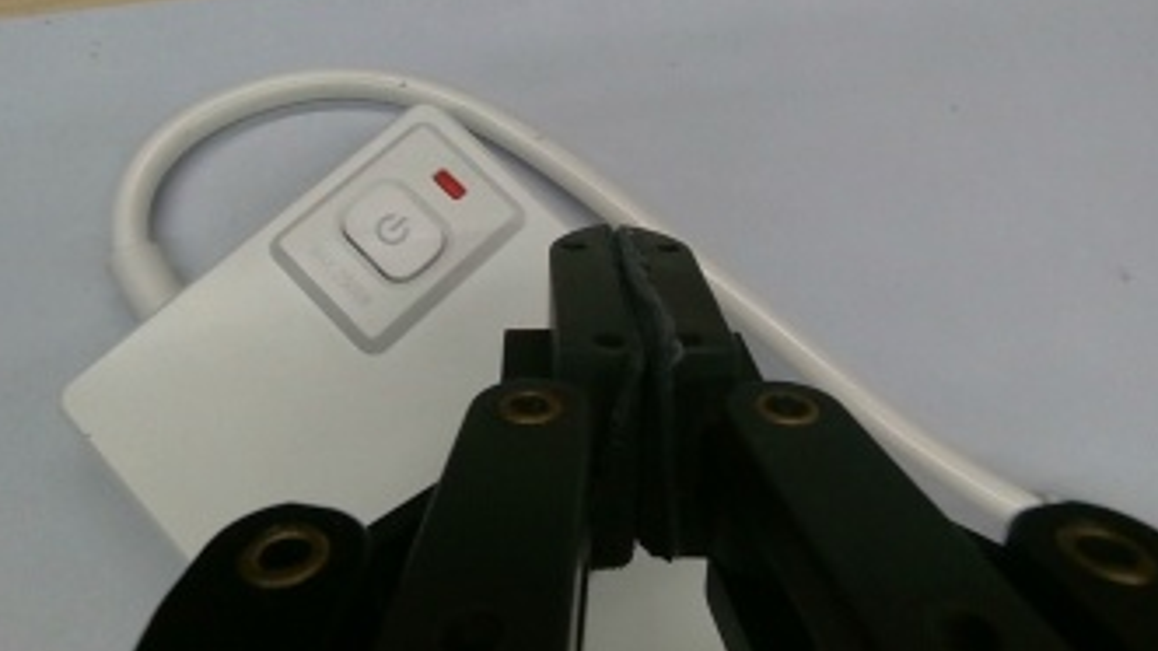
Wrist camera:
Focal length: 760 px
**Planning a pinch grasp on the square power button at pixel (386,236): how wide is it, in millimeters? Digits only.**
18

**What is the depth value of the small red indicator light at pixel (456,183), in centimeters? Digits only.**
14

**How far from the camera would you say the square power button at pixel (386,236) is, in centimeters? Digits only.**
14

